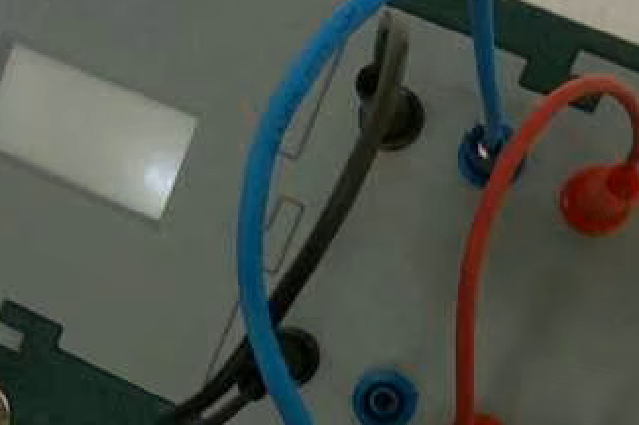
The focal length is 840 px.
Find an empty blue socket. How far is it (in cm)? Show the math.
Position in the image: (384, 398)
Edges: (361, 378), (407, 424)
Size in pixels = sqrt((407 - 361)^2 + (424 - 378)^2) = 65 px
Actual size ≈ 1.4 cm
Distance = focal length * actual size / size in pixels = 840 * 1.4 / 65 = 18.1 cm
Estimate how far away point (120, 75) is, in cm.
19.0
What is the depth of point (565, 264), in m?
0.17
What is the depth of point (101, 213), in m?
0.19
